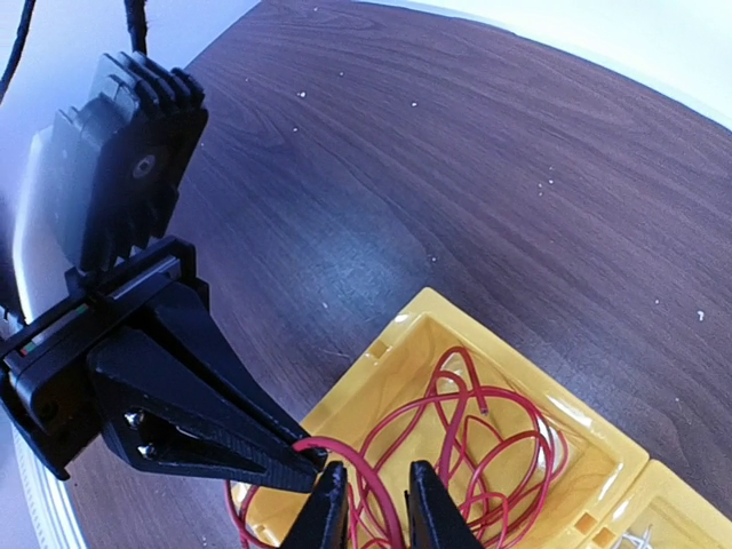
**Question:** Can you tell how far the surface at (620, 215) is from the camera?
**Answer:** 0.220 m

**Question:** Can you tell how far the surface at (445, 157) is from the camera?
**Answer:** 0.288 m

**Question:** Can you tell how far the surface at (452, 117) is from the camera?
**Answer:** 0.301 m

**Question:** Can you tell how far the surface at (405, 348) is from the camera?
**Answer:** 0.164 m

